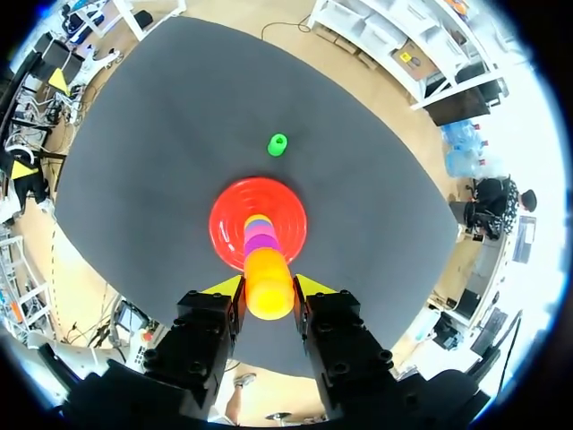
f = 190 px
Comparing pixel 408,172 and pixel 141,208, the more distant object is pixel 408,172.
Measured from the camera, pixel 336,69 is 40 inches away.
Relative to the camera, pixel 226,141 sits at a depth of 12 inches.
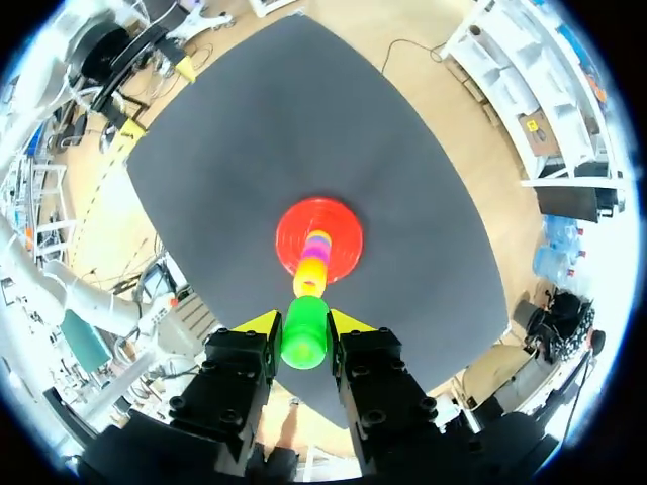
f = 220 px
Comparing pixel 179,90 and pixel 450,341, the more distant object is pixel 179,90.
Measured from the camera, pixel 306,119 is 16 inches away.
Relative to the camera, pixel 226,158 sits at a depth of 16 inches.
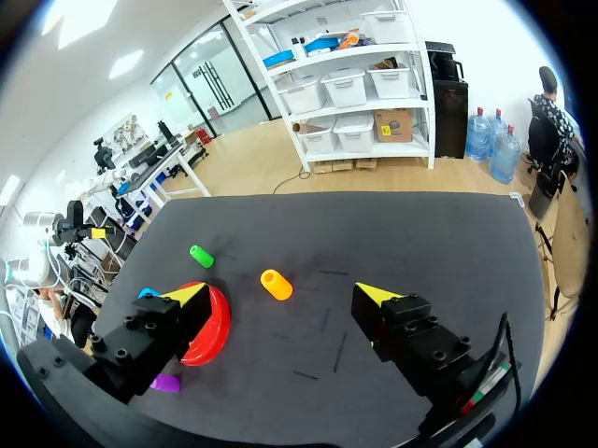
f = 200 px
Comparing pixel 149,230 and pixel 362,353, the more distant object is pixel 149,230.
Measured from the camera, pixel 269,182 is 76 inches away.
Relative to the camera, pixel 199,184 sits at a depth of 79 inches.
